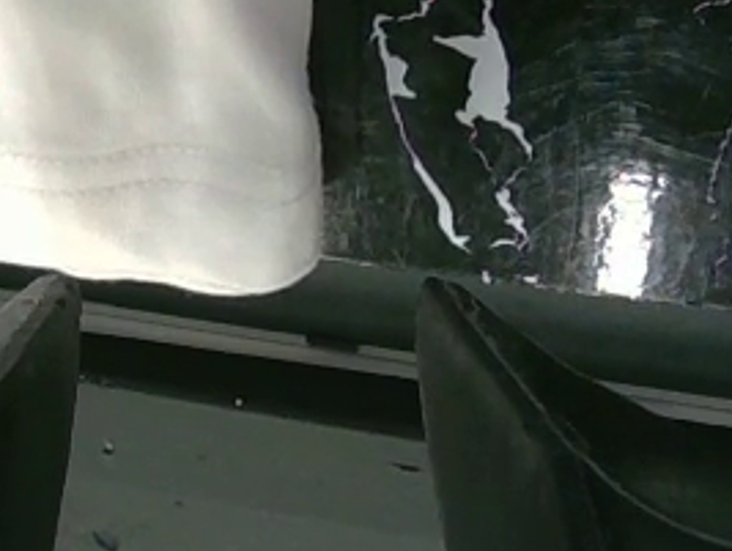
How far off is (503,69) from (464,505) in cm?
6.0

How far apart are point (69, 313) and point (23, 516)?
0.115ft

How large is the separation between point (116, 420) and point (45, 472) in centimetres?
10.4

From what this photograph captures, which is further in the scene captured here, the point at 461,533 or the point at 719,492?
the point at 461,533

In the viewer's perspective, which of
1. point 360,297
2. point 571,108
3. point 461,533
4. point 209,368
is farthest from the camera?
point 209,368

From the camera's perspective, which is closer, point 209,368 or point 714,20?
point 714,20

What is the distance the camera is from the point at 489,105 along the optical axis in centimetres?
15.3

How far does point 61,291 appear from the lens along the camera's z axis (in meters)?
0.14

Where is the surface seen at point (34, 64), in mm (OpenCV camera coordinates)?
(-46, -29, 144)

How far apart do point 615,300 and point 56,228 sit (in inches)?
3.48

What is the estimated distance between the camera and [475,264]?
0.576ft

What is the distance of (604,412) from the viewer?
3.92 inches

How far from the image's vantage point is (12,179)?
0.16 metres

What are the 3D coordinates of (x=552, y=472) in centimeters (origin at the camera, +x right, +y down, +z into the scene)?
(1.4, 1.5, 8.8)

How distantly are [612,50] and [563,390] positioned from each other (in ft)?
0.19

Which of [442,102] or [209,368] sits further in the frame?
[209,368]

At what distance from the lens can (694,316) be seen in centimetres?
17.6

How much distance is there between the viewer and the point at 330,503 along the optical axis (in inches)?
9.02

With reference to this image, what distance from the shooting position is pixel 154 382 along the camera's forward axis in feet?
0.72

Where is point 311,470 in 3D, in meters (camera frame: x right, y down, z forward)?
(-0.012, 0.039, 0.224)

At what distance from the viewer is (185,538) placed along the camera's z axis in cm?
25.2

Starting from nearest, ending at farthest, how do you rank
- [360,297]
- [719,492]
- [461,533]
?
[719,492] < [461,533] < [360,297]

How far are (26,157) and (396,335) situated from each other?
0.07 m
